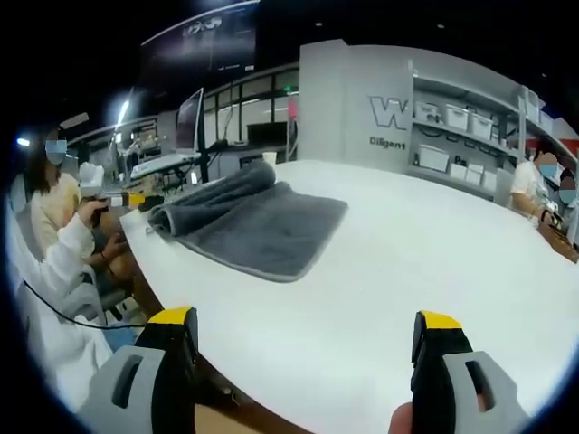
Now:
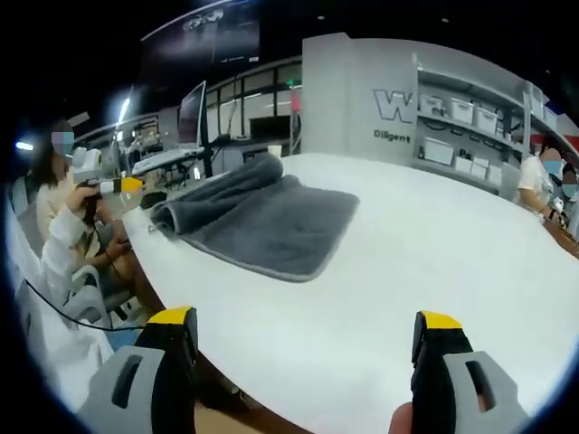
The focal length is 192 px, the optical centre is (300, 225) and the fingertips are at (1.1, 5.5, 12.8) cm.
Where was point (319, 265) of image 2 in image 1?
[304, 267]
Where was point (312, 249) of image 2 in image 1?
[298, 252]
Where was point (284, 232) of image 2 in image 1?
[272, 236]
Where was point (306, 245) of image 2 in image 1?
[293, 248]
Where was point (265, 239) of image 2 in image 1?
[254, 242]
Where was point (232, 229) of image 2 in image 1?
[224, 232]
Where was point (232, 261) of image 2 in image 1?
[224, 262]
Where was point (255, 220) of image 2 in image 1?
[246, 224]
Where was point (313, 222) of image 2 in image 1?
[301, 227]
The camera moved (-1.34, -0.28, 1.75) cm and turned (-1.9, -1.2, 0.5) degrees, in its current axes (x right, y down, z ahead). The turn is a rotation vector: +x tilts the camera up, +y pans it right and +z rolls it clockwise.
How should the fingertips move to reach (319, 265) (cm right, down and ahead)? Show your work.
Match in image 1: (304, 267)
Lens distortion: small
With the camera's turn undone = (304, 267) rotated by (1.9, 1.2, -0.5) degrees = (308, 260)
Disparity in x = 308 - 319 = -11 px
Pixels from centre = 308 - 300 = 8 px
Depth = (focal length * move right - pixels from centre * move ahead) / disparity = (192 * (-1.34) - 8 * 1.75) / (-11) = (-257.28 - 14) / (-11) = -271.28 / (-11) = 24.7 cm
Right of the camera = (x - centre x) * depth / focal length = (319 - 300) * 24.7 / 192 = 2.4 cm
Down from the camera = (y - centre y) * depth / focal length = (265 - 225) * 24.7 / 192 = 5.1 cm
Offset = (right, down, depth) - fingertips = (2.4, 5.1, 24.7) - (1.1, 5.5, 12.8) = (1.3, -0.4, 11.9) cm
Between the fingers? no
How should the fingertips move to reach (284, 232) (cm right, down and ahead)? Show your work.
Match in image 1: (272, 236)
Lens distortion: small
With the camera's turn undone = (272, 236) rotated by (1.9, 1.2, -0.5) degrees = (276, 230)
Disparity in x = 276 - 284 = -8 px, too small to triangulate
Estimated depth ~ 31.6 cm
Right of the camera = (x - centre x) * depth / focal length = (284 - 300) * 31.6 / 192 = -2.6 cm
Down from the camera = (y - centre y) * depth / focal length = (232 - 225) * 31.6 / 192 = 1.2 cm
Offset = (right, down, depth) - fingertips = (-2.6, 1.2, 31.6) - (1.1, 5.5, 12.8) = (-3.7, -4.3, 18.8) cm
Between the fingers? no
